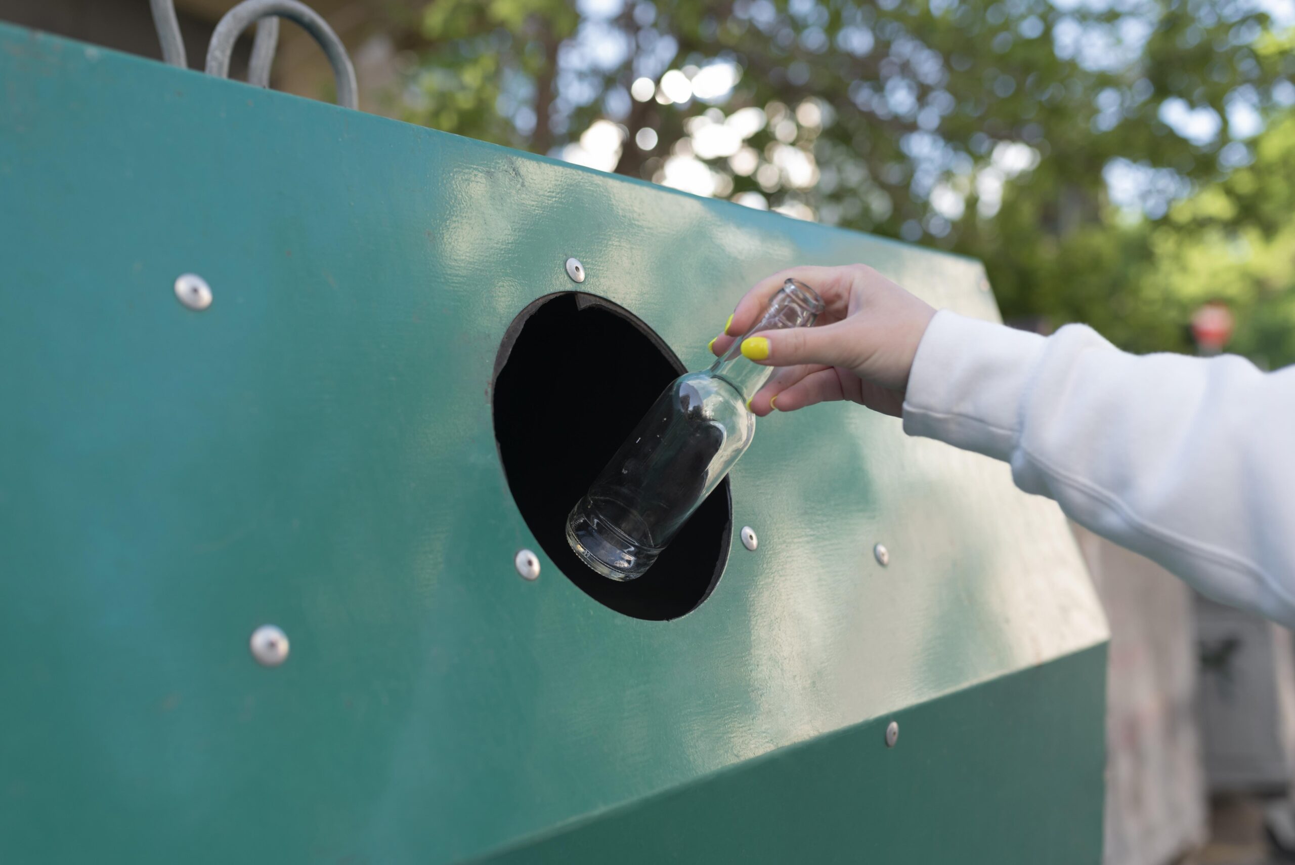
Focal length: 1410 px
- How much is the distance from the circular opening in bin located at 578,434 to the clear glass bottle located at 678,453 in millimeters? No need to be exact.
- 129 millimeters
- I'm curious how wide the clear glass bottle is. Answer in millimeters. No need to be exact.
- 50 millimeters
- What does the clear glass bottle measure lengthwise in millimeters? No need to be exact.
- 178 millimeters
